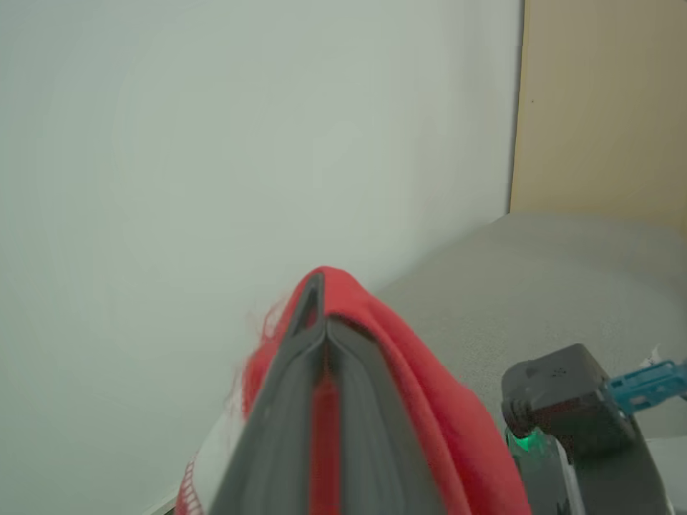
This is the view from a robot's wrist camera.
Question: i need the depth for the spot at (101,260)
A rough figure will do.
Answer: 0.43 meters.

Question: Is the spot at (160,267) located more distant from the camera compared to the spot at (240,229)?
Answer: No.

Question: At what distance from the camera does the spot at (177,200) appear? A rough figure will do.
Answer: 0.48 meters.

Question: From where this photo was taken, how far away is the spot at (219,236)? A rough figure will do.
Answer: 0.53 meters.

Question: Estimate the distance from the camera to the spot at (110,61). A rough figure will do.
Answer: 0.40 meters.

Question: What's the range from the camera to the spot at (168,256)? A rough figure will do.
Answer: 0.49 meters.

